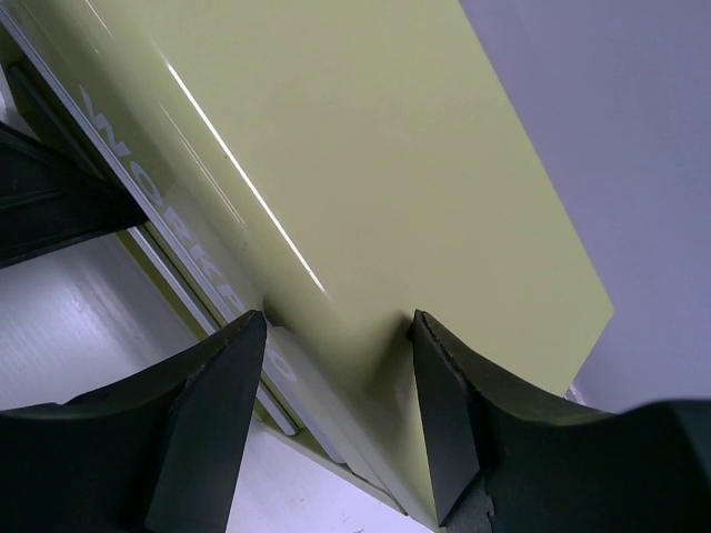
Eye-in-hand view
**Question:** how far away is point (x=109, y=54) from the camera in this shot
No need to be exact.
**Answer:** 11 cm

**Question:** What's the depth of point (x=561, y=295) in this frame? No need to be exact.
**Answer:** 19 cm

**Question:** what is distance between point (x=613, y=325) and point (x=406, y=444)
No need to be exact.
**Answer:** 41 cm

